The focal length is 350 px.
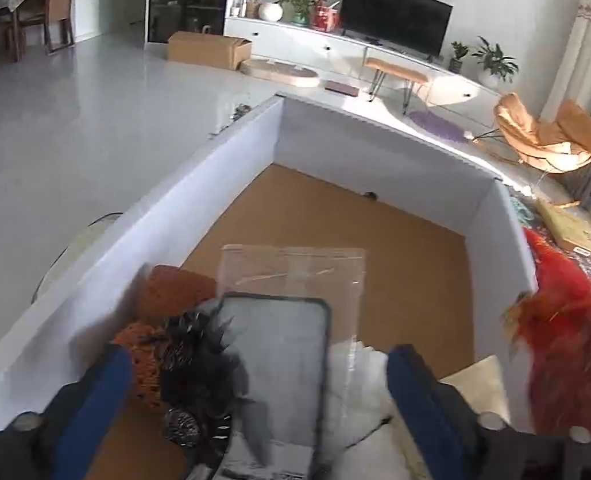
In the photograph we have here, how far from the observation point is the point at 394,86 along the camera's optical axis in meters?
2.605

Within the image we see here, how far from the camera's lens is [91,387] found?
74mm

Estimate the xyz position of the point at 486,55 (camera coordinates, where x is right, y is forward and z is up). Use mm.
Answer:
(1608, 2323, 1505)

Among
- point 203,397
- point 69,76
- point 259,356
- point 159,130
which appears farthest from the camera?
point 69,76

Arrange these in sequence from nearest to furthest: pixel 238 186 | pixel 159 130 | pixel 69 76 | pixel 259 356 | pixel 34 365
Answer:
pixel 34 365 < pixel 259 356 < pixel 238 186 < pixel 159 130 < pixel 69 76

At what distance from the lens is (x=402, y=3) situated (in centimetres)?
229.6

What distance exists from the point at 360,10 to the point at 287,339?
2.988 m

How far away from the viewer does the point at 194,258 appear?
0.320 meters

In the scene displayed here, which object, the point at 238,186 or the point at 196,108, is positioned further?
the point at 196,108

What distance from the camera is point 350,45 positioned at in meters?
2.512

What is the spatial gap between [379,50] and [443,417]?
9.653 feet

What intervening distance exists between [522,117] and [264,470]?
8.287ft

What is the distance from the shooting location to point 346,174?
460 millimetres

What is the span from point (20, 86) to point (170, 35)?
1.430m

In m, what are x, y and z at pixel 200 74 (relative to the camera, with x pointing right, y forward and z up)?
(-0.697, 2.422, 1.273)

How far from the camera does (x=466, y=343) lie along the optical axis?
317mm

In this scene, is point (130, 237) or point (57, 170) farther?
point (57, 170)

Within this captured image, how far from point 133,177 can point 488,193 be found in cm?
142.4

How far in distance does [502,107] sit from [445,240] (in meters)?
2.097

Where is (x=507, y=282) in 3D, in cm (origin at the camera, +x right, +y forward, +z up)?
(20.4, 29.3, -3.8)

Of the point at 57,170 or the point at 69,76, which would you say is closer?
the point at 57,170

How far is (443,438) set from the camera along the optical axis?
65 mm

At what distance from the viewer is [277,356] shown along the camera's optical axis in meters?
0.198
